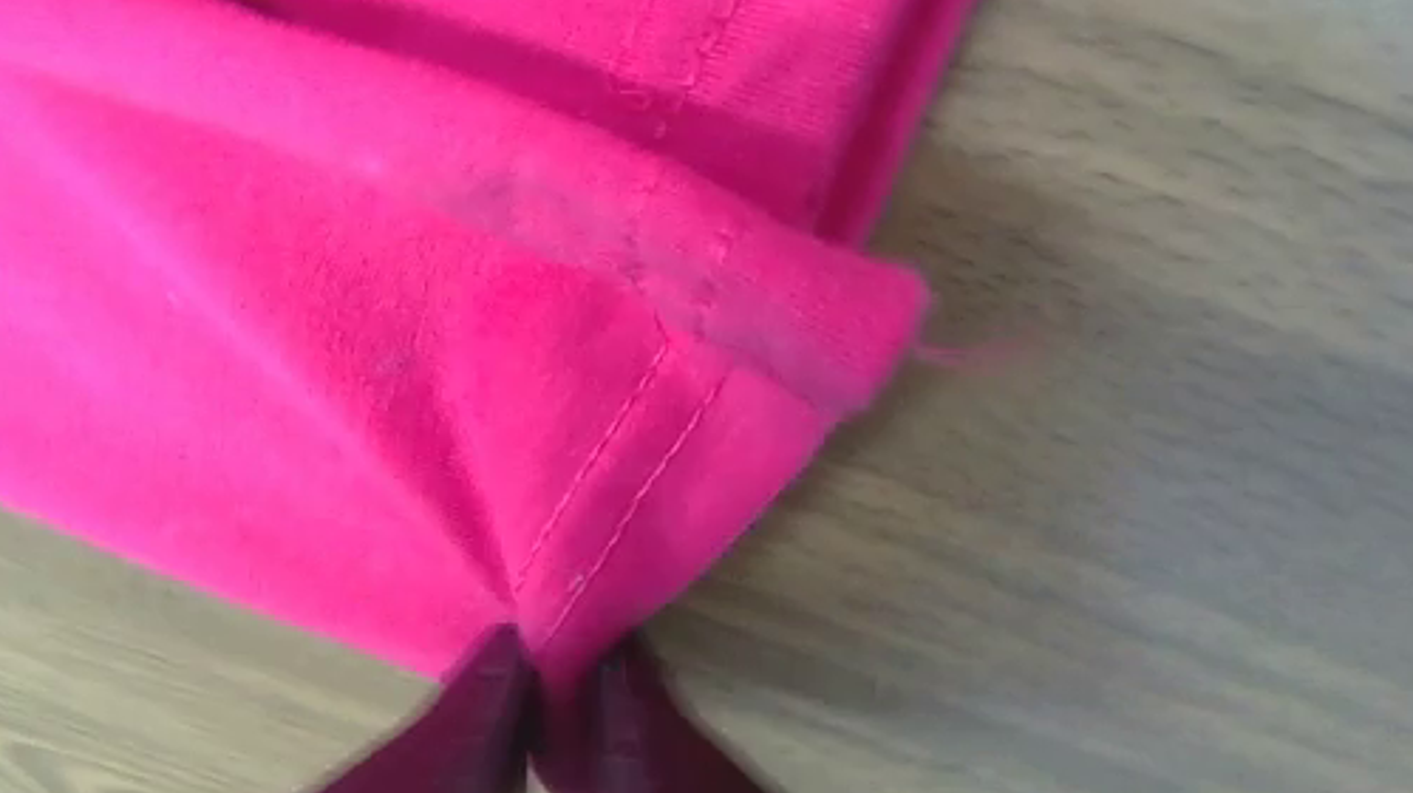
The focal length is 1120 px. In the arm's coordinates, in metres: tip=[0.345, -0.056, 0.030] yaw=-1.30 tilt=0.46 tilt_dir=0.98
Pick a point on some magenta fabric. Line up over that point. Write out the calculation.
Magenta fabric: pixel (329, 208)
Where the gripper would land: (564, 643)
Offset right in the picture ≈ -0.027 m
Offset up in the picture ≈ 0.056 m
Picture right, in the arm's axes = (cos(yaw), sin(yaw)) = (cos(-1.30), sin(-1.30)) = (0.267, -0.964)
Picture up, in the arm's axes = (-sin(yaw), cos(yaw)) = (0.964, 0.267)
Move = offset right × picture right + offset up × picture up = -0.027 × (0.267, -0.964) + 0.056 × (0.964, 0.267) = (0.047, 0.041) m
Target = tip + move = (0.345, -0.056) + (0.047, 0.041) = (0.392, -0.015) m
Distance to move = √(0.047² + 0.041²) = 0.062 m
Lined up before the move (within 0.02 m)? 0.062 ≥ 0.02, so no
